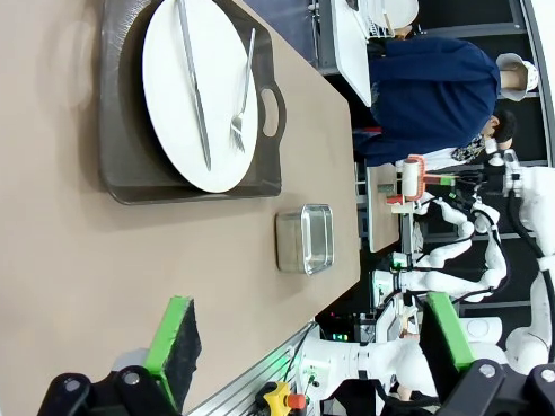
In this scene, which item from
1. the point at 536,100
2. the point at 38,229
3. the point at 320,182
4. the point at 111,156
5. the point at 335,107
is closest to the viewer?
the point at 38,229

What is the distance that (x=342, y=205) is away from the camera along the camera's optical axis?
3.722 ft

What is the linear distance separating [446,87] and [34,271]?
6.428ft

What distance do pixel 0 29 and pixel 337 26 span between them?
124.9cm

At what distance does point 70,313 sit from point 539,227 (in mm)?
1049

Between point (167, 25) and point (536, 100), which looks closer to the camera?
point (167, 25)

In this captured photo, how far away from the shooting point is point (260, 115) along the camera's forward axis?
652 mm

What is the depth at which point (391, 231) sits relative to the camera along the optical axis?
2.84 meters

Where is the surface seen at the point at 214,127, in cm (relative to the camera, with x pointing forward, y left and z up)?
(51.9, 8.2, 10.3)

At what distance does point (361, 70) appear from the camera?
5.496 feet

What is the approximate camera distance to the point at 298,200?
0.82 meters

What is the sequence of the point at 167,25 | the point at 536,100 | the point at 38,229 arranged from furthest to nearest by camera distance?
the point at 536,100 > the point at 167,25 > the point at 38,229

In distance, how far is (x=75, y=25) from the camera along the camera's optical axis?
1.050 feet

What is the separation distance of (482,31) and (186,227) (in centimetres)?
447.4

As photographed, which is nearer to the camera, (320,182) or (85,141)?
(85,141)

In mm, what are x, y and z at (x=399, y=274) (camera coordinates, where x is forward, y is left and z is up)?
(2202, -679, -377)

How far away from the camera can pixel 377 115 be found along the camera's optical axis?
6.771ft

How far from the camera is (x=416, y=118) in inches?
75.75

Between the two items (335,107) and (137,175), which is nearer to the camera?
(137,175)

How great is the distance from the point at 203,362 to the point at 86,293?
0.21 m

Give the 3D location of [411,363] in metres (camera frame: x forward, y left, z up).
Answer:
(1.026, -0.359, -0.429)

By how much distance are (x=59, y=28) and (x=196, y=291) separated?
0.33 metres

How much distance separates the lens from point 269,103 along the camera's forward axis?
715 millimetres
